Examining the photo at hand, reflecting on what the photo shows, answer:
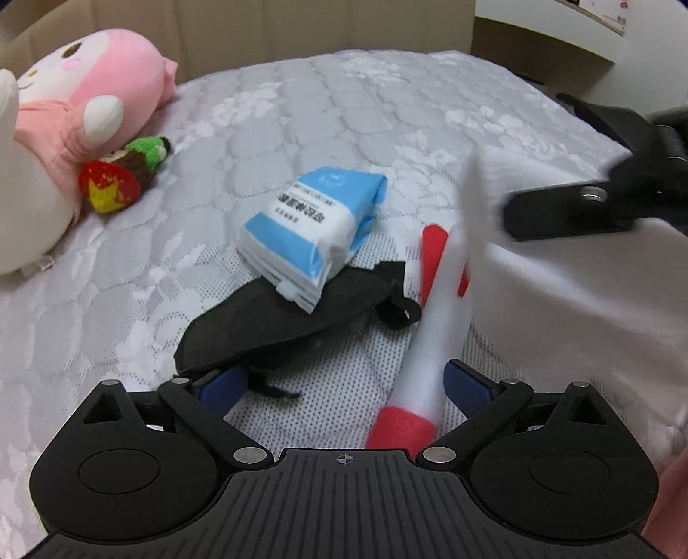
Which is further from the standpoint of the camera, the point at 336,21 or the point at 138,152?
the point at 336,21

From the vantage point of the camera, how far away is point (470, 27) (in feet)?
1.945

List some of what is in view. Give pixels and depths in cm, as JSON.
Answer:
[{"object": "black cloth", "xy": [275, 327], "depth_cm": 16.6}, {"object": "beige headboard", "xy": [301, 25], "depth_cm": 52.3}]

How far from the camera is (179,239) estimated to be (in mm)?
250

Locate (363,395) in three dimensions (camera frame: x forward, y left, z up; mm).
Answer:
(176, -11, -63)

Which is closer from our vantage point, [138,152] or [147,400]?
[147,400]

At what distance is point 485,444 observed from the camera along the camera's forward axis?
66mm

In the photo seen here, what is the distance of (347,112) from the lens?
0.377 meters

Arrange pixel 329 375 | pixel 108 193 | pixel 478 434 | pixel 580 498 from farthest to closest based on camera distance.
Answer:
pixel 108 193 > pixel 329 375 > pixel 478 434 > pixel 580 498

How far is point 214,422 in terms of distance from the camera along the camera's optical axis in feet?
0.237

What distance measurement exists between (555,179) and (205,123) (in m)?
0.435

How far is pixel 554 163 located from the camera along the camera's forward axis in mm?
319

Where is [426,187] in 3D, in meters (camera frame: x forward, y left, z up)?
(0.281, -0.075, 0.090)

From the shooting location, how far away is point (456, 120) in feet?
1.213

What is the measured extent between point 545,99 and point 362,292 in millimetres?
589

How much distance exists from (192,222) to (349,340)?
0.178 m

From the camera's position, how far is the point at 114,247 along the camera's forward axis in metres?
0.247

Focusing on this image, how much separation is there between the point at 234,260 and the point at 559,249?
21.3 centimetres
